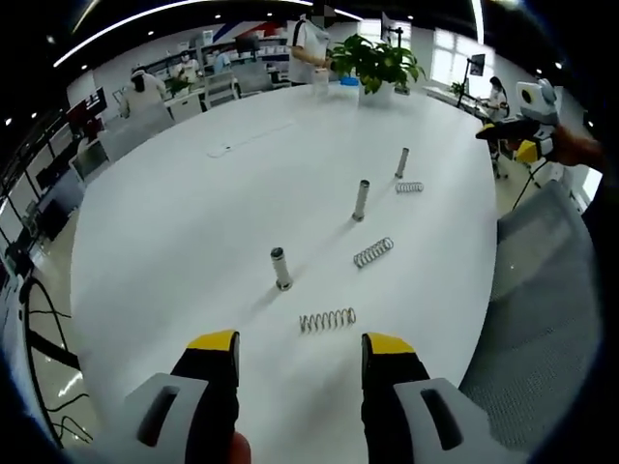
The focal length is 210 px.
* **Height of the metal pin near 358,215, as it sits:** 0.058 m
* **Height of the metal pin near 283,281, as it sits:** 0.058 m
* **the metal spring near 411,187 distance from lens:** 0.305 m
